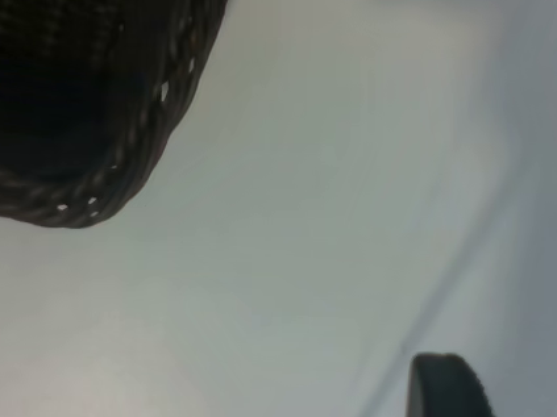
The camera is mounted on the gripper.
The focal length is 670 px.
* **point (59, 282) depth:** 0.34 meters
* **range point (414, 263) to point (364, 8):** 0.13 meters
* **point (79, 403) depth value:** 0.35 meters
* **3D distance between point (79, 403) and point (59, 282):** 0.06 meters
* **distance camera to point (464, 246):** 0.35 meters
